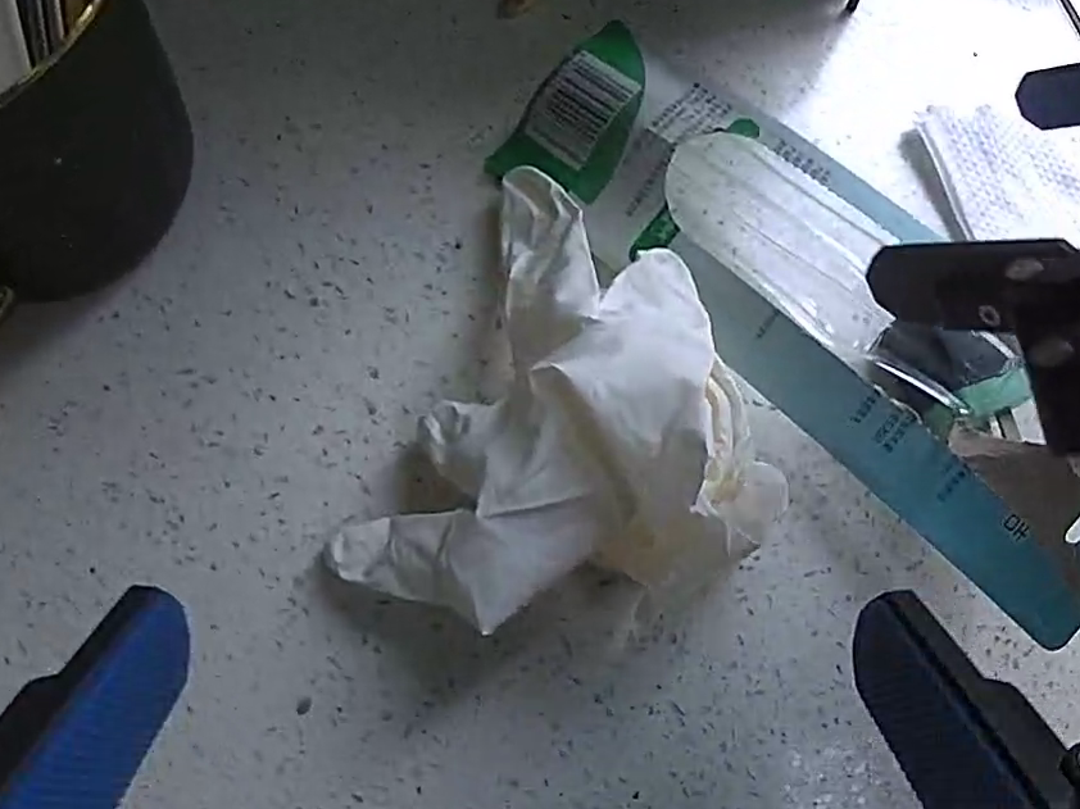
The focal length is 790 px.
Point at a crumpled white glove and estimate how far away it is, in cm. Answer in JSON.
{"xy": [581, 450], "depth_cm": 19.0}
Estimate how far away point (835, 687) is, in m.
0.212
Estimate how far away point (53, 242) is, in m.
0.216
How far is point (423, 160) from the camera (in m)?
0.277
